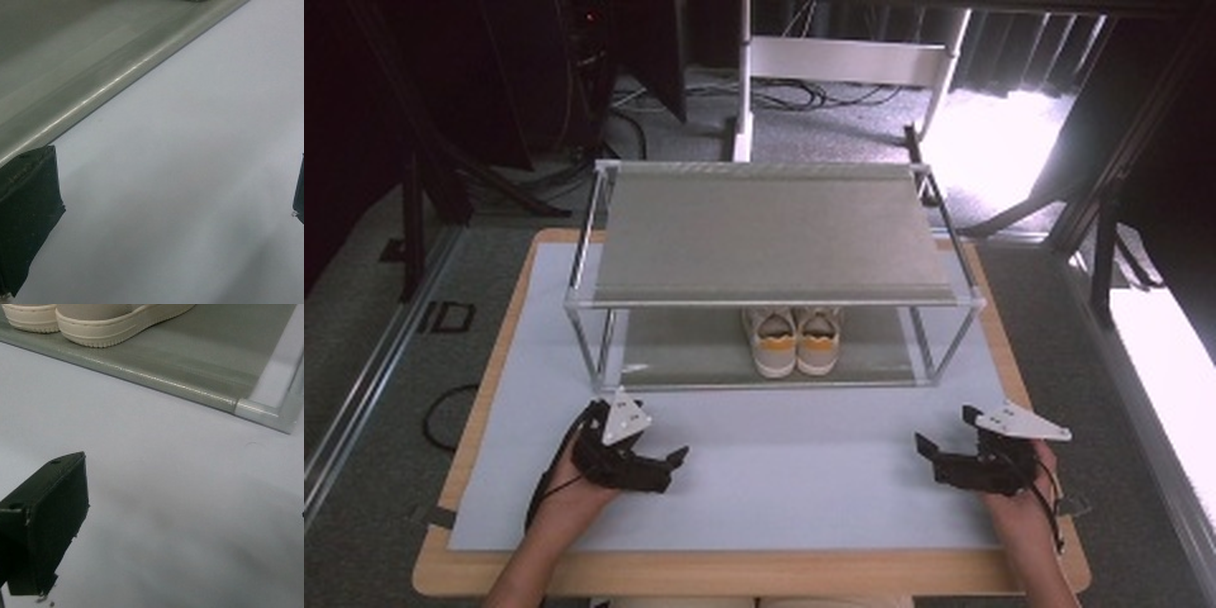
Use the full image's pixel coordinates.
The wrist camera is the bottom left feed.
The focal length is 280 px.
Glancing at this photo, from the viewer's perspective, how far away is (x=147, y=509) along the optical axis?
0.445 feet

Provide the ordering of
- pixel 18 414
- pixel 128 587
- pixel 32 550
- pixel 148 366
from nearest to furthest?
pixel 32 550, pixel 128 587, pixel 18 414, pixel 148 366

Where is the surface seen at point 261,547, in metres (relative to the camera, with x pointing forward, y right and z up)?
(0.120, 0.049, -0.041)

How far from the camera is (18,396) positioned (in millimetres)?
197

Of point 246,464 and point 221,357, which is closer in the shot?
point 246,464

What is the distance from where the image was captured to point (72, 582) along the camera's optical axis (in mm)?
116

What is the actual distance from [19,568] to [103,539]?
0.062 m

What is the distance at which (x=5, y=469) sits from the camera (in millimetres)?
156

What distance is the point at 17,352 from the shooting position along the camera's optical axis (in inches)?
9.23

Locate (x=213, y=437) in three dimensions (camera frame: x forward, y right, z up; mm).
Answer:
(164, 37, 11)

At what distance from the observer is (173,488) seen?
143mm

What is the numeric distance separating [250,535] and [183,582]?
0.123ft

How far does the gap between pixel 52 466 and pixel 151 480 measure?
6.9 cm

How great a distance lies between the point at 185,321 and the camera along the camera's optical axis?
0.257 m

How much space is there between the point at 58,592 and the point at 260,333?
0.246 m

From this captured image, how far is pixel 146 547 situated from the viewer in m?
0.124

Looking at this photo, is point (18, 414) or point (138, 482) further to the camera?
point (18, 414)
